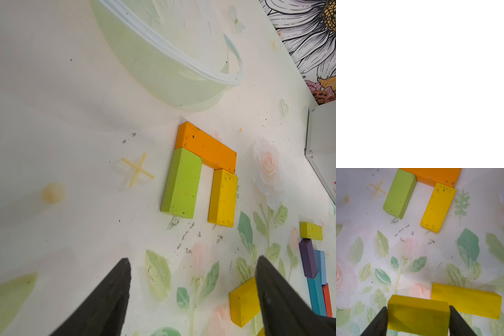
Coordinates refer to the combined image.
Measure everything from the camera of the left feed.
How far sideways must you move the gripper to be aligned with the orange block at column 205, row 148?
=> Right: 0.012 metres.
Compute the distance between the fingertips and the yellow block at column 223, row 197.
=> 0.127 metres.
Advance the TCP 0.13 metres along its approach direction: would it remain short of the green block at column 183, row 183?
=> No.
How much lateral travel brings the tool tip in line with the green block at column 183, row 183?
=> Left: 0.012 metres.
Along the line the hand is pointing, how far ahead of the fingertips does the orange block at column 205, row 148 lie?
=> 0.132 metres.
